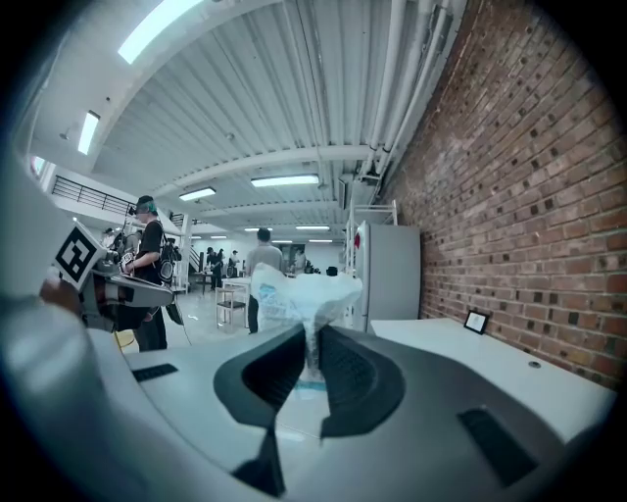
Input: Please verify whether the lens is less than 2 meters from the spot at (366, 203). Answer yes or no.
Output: No.
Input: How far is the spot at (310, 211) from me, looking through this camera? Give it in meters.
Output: 4.153 meters.
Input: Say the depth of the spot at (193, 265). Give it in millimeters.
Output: 3975 millimeters.
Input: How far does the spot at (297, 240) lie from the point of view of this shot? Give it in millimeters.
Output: 4524 millimeters.
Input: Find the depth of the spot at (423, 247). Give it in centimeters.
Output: 126.5 centimeters.
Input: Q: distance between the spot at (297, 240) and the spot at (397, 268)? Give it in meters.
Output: 3.597 meters.
